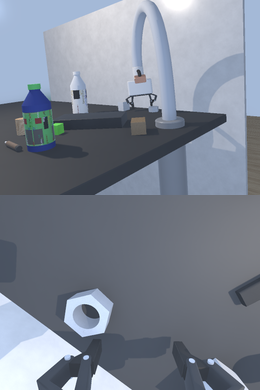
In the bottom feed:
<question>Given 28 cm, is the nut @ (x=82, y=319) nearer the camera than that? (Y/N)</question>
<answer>Y</answer>
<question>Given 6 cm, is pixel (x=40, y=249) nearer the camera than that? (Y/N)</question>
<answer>N</answer>
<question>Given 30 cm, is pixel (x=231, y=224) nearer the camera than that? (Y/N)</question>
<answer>Y</answer>
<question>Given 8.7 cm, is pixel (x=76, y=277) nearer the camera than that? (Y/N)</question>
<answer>N</answer>
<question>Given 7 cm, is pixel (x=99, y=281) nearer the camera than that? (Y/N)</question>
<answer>N</answer>
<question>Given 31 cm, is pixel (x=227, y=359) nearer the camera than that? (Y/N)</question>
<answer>Y</answer>
